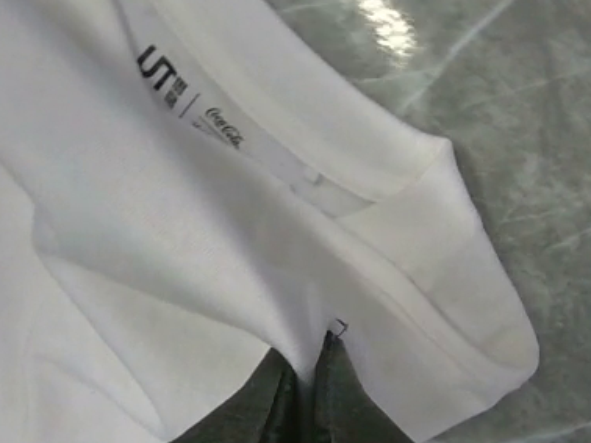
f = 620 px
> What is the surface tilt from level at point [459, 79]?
Roughly 0 degrees
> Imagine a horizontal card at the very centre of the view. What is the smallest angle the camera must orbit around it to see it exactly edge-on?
Roughly 75 degrees
